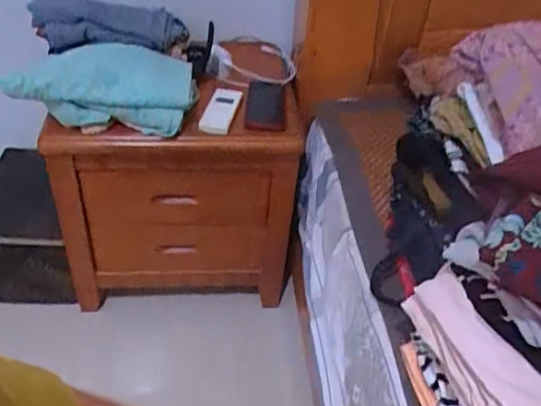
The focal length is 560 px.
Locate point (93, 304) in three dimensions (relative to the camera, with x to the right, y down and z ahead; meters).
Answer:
(-0.430, 0.248, 1.330)

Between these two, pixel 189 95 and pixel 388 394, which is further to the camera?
pixel 189 95

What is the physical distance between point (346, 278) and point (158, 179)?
1.447 ft

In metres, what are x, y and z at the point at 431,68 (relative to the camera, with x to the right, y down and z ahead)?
(0.303, -0.253, 1.068)

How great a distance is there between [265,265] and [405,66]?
519 mm

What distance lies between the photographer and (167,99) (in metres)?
1.006

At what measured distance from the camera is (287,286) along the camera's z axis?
1293 mm

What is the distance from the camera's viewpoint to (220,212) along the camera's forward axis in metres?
1.153

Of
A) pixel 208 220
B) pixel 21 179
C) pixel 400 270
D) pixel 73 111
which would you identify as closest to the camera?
pixel 400 270

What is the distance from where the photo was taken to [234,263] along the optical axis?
4.055 ft

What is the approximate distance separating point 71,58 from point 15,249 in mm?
443

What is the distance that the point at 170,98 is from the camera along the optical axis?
3.304ft

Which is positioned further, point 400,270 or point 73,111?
point 73,111

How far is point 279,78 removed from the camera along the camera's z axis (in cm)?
126.6

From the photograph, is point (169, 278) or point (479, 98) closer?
point (479, 98)

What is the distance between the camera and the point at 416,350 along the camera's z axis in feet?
2.225

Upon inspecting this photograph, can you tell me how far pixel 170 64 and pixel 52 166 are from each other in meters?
0.310

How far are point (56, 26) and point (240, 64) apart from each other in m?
0.398

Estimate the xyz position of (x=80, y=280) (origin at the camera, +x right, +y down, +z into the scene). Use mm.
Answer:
(-438, 177, 1260)

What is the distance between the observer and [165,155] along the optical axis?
1072mm

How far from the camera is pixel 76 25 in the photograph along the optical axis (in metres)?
1.109

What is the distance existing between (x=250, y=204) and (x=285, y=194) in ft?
0.248

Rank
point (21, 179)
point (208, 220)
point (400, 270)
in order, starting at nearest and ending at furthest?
point (400, 270)
point (208, 220)
point (21, 179)
